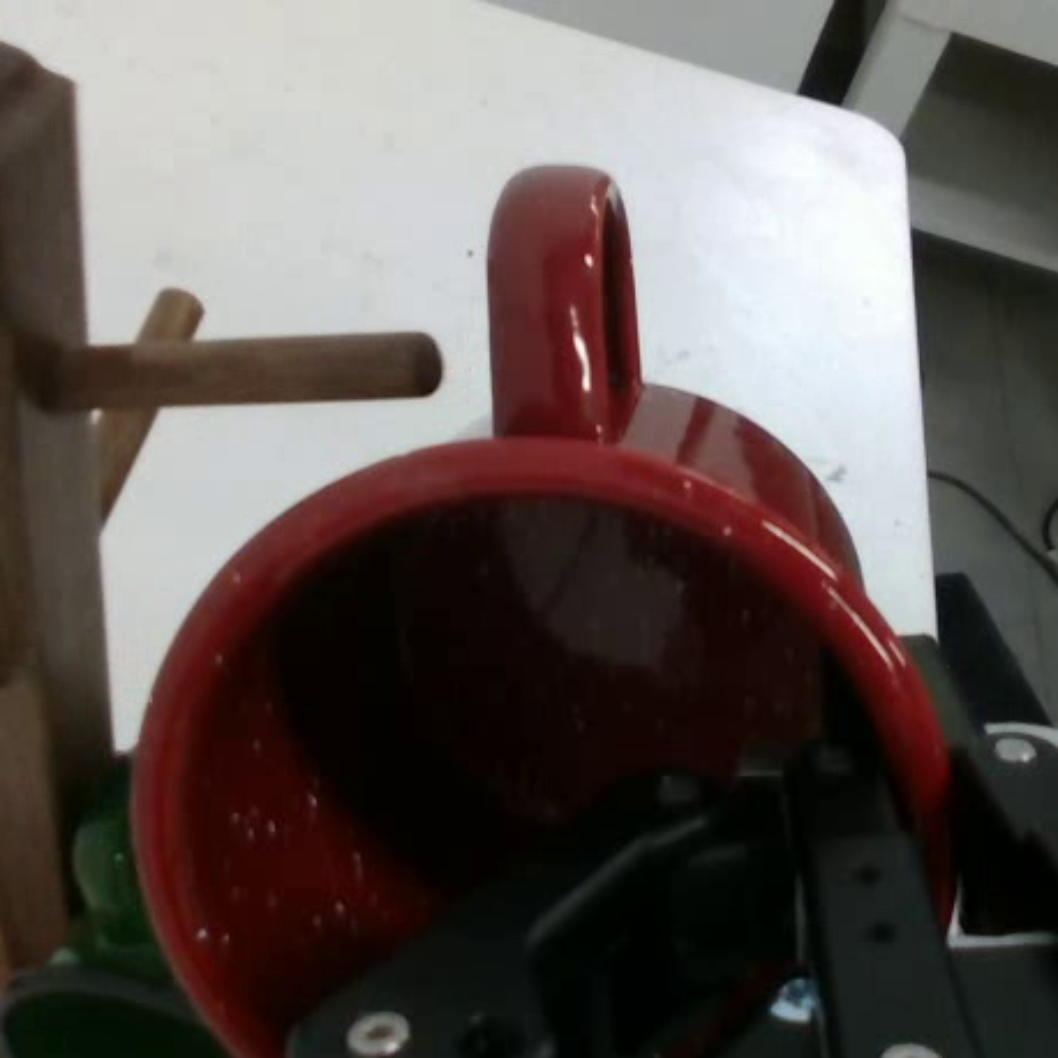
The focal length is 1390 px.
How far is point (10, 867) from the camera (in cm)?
28.2
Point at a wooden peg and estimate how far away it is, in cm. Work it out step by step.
Location: (264, 368)
Endpoints: (39, 379), (439, 363)
Size in pixels = √((439 - 39)² + (379 - 363)²) = 400 px
Actual size ≈ 5.5 cm
Distance = focal length · actual size / size in pixels = 1390 · 5.5 / 400 = 19.1 cm
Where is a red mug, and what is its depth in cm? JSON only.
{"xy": [541, 696], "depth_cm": 22.5}
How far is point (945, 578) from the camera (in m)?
1.30
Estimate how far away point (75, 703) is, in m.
0.25
